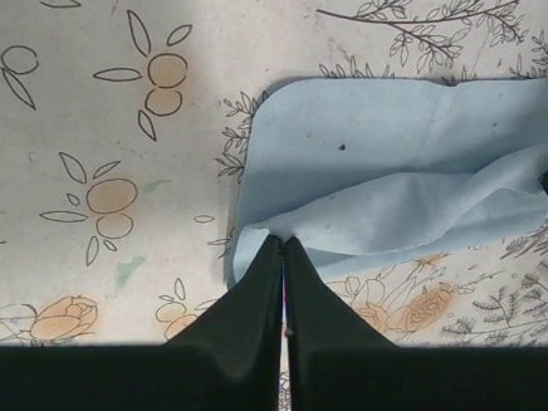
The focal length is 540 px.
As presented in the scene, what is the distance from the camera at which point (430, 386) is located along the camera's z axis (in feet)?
0.11

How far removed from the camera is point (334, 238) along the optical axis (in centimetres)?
17.3

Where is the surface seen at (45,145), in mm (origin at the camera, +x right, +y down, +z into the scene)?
(-53, -14, 126)

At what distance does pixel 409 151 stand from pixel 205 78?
76 mm

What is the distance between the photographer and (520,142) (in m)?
0.20

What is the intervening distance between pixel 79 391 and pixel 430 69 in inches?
5.88

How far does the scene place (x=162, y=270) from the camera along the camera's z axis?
164 millimetres

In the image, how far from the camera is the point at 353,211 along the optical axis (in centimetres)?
17.3

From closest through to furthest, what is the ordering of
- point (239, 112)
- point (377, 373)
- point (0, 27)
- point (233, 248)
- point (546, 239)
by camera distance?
point (377, 373), point (0, 27), point (239, 112), point (233, 248), point (546, 239)

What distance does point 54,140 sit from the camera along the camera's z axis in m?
0.13

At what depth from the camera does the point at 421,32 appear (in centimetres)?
15.0

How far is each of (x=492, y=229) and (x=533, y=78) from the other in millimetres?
62

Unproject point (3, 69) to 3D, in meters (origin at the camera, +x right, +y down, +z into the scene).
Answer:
(-0.056, -0.028, 0.113)

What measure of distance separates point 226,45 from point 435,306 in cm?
16.5

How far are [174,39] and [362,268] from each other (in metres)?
0.11

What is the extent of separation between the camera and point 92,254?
150 millimetres

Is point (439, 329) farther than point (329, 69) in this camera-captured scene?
Yes

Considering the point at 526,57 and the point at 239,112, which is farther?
the point at 526,57

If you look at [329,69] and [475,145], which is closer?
[329,69]

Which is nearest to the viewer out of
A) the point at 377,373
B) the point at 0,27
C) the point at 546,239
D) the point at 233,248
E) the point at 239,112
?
the point at 377,373

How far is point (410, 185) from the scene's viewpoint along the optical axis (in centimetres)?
18.0

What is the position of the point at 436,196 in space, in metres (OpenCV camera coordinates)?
(0.057, -0.003, 0.186)

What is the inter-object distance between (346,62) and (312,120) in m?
0.02
